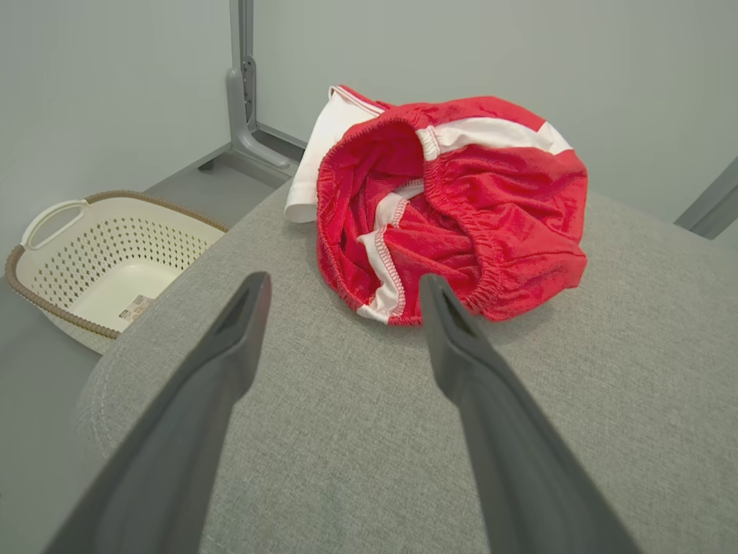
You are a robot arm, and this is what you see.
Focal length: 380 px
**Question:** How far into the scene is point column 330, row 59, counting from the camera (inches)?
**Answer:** around 31.7 inches

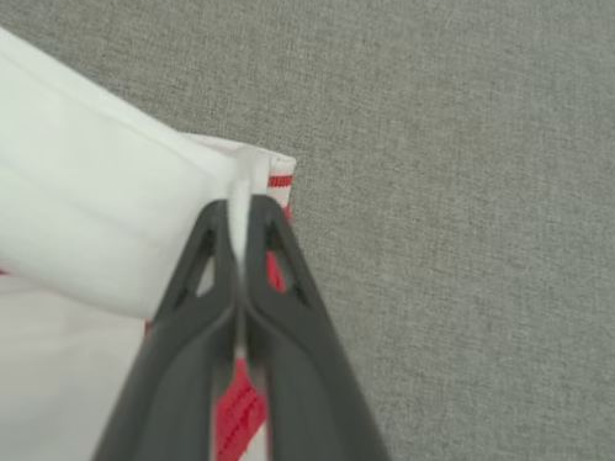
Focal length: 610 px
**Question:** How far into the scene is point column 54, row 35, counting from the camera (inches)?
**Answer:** around 7.4 inches

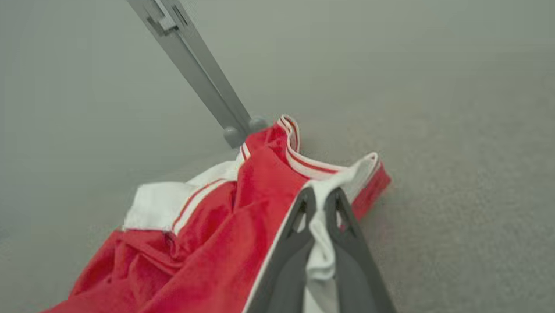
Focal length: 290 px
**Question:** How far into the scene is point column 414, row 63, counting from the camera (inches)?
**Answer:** around 23.6 inches

